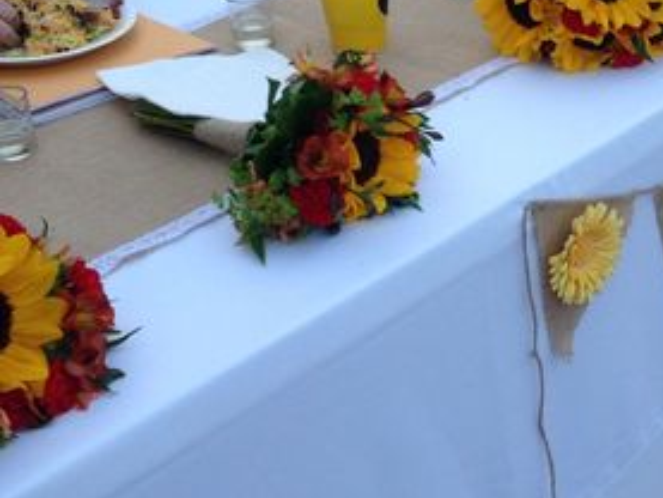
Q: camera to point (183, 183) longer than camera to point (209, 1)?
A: No
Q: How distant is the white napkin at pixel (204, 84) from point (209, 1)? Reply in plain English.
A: The segment joining point (209, 1) and the white napkin at pixel (204, 84) has a length of 0.31 m.
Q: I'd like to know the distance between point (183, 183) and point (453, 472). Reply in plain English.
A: As the crow flies, point (183, 183) to point (453, 472) is 0.38 m.
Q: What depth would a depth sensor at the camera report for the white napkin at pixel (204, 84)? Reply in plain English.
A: The camera's distance to the white napkin at pixel (204, 84) comes out to 1.97 m.
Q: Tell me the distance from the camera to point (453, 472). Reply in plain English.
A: Measured from the camera, point (453, 472) is 1.91 m away.
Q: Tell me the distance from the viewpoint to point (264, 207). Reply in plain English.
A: Point (264, 207) sits 1.76 m from the camera.
